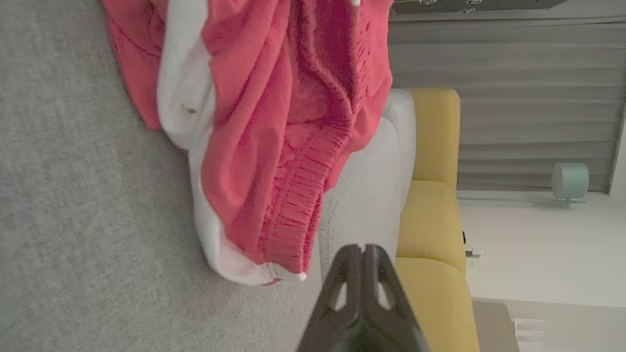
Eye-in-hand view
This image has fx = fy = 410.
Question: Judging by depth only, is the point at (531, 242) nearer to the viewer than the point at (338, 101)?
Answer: nope

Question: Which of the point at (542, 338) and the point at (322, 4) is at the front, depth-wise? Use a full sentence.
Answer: The nearer to the camera, of the point at (542, 338) and the point at (322, 4), is the point at (322, 4).

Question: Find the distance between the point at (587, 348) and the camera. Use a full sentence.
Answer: The distance from the camera to the point at (587, 348) is 1.82m.

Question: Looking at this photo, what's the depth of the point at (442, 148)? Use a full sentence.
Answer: Relative to the camera, the point at (442, 148) sits at a depth of 2.80m.

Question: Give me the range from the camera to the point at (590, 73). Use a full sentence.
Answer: Along the camera's viewing axis, the point at (590, 73) is 3.19m out.

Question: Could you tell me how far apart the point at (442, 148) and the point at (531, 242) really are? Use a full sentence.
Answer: The point at (442, 148) and the point at (531, 242) are 0.87m apart.

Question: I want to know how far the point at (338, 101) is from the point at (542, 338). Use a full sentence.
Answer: The point at (338, 101) and the point at (542, 338) sit about 2.16m from each other.

